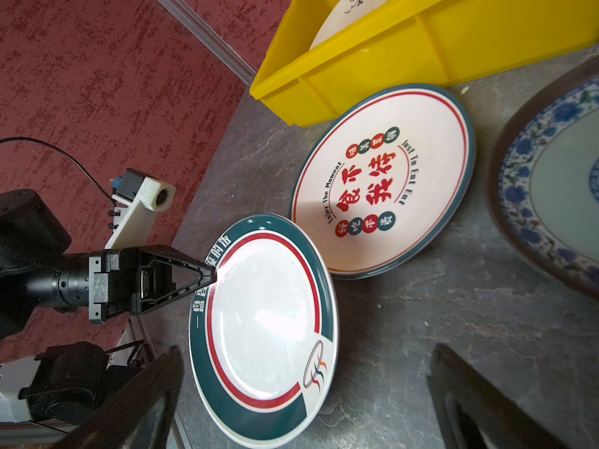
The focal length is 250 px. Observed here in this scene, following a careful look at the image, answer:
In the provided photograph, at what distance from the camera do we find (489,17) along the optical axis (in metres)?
0.18

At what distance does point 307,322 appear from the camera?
0.664 feet

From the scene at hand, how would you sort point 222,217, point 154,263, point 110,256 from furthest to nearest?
1. point 222,217
2. point 154,263
3. point 110,256

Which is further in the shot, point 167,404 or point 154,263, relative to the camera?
point 154,263

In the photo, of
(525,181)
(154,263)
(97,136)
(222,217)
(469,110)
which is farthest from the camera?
(97,136)

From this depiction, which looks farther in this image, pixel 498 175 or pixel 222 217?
pixel 222 217

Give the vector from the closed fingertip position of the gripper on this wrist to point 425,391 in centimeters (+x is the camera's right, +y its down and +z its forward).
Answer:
(8.3, 5.5, 7.1)

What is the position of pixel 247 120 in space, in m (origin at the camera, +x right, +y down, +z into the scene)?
(-0.133, -0.253, 0.650)

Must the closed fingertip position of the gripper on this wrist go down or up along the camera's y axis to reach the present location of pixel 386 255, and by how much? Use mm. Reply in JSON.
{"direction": "up", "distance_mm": 25}

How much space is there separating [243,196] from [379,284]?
33.2 cm

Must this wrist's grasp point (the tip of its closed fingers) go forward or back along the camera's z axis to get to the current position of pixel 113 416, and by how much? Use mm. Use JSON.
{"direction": "back", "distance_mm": 31}

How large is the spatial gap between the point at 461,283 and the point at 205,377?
239mm

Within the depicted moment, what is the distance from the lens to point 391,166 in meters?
0.25

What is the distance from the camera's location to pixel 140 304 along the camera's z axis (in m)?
0.26

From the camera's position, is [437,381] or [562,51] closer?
[437,381]

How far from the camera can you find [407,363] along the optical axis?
0.592 feet

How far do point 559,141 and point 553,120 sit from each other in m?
0.01

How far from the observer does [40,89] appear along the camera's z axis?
1.813ft

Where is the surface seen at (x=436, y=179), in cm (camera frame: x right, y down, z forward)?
(11.3, -3.5, 20.5)

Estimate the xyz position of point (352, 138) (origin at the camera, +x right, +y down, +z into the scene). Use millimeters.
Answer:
(65, -99, 306)

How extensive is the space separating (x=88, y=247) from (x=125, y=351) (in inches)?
10.35

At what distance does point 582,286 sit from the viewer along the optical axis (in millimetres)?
122

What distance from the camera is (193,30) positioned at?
2.370 feet

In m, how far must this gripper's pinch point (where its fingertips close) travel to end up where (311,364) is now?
0.10

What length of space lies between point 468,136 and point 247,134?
51.5 centimetres

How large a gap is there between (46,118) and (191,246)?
0.41 m

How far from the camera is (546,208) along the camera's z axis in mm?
154
